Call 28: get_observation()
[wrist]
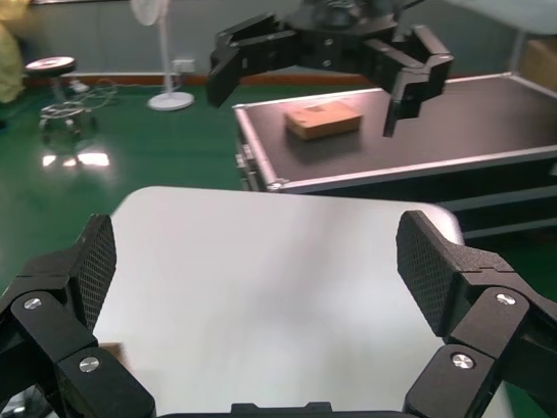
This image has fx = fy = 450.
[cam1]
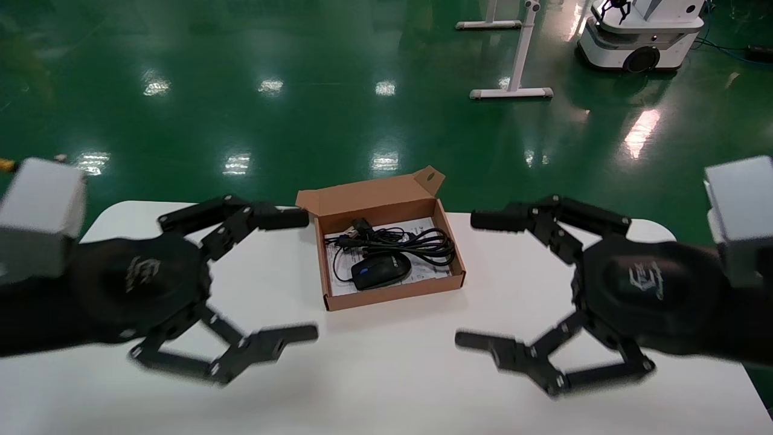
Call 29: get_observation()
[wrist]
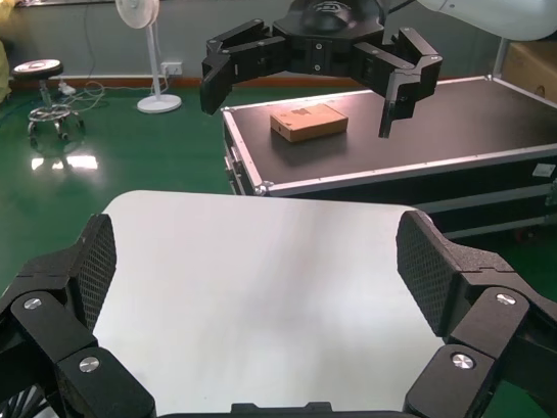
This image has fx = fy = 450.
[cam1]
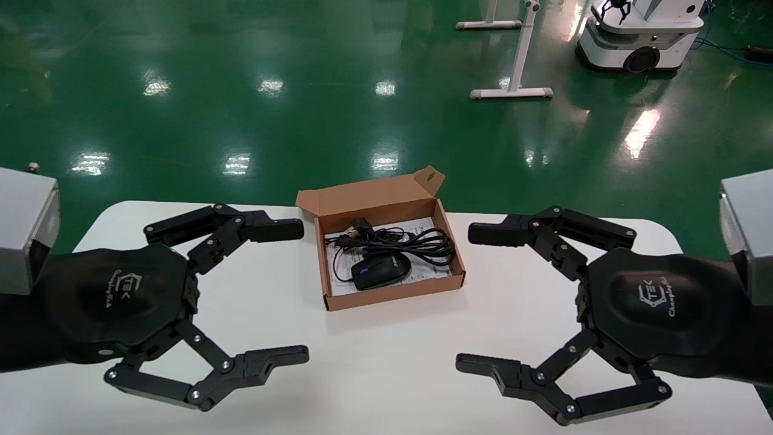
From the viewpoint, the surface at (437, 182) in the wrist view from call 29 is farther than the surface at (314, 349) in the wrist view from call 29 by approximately 0.97m.
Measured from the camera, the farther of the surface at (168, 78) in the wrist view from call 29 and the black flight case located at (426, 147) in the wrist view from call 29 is the surface at (168, 78) in the wrist view from call 29.
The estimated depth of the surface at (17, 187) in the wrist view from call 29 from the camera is 2.34m.
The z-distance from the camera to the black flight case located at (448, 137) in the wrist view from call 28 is 1.66m.
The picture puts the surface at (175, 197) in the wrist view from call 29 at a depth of 0.83m.
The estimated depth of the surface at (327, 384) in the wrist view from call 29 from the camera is 0.52m.
